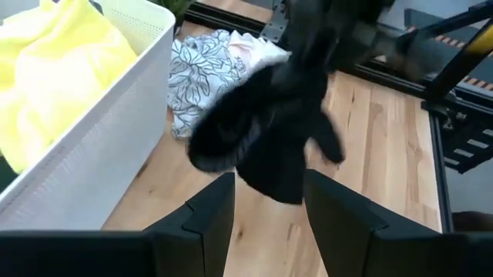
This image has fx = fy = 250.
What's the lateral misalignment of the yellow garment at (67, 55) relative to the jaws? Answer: left: 0.212 m
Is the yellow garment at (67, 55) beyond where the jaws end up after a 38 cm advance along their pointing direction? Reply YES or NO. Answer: NO
